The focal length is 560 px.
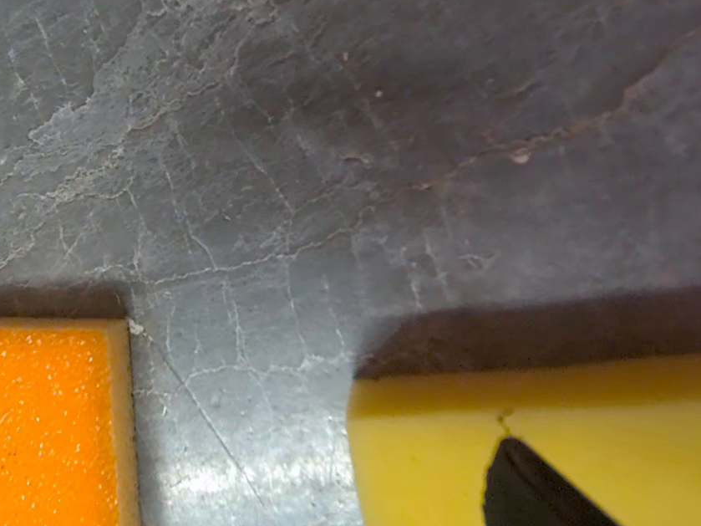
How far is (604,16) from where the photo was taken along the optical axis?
0.161 meters

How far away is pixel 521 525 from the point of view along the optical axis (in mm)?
102

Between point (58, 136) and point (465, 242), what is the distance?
13.5 centimetres

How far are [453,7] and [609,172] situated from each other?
2.24 inches

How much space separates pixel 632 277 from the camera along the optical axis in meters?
0.171

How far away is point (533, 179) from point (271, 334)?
0.279ft

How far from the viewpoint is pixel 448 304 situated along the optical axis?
176 mm

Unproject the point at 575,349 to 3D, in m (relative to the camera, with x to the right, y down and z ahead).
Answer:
(0.056, 0.019, 0.175)

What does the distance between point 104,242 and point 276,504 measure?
95mm

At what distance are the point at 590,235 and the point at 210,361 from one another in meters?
0.113

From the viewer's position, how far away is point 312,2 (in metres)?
0.164

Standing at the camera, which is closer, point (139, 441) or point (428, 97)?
point (428, 97)

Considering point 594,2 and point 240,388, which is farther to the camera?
point 240,388

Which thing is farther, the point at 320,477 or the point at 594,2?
the point at 320,477

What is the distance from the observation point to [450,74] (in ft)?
0.543

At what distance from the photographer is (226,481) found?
0.190 meters

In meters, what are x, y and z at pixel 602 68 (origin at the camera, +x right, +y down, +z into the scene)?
(0.063, -0.049, 0.163)

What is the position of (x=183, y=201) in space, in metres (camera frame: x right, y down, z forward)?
(-0.054, -0.018, 0.177)

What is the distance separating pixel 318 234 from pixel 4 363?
0.108 m

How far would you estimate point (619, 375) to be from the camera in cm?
16.4

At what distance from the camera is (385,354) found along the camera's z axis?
18.0cm
